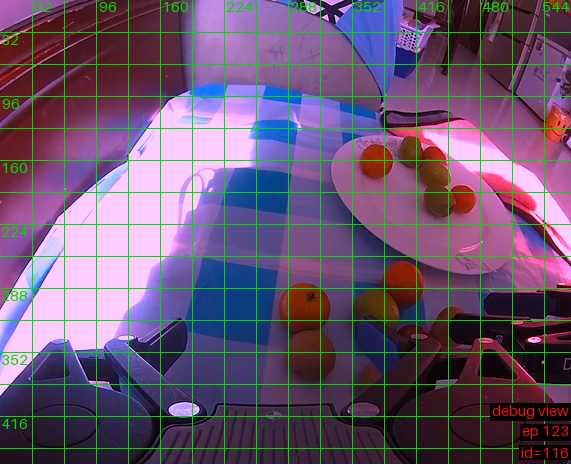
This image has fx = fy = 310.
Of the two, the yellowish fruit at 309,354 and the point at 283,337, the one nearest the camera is the yellowish fruit at 309,354.
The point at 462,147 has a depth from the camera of 355mm.
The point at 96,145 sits 246mm from the camera.
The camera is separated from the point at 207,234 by 232mm.
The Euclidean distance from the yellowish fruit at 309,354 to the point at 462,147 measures 353mm.
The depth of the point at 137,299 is 189mm.
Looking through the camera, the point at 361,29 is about 341mm away.
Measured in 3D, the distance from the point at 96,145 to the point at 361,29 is 356mm.
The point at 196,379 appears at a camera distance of 160mm.
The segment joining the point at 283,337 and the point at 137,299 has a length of 103mm.
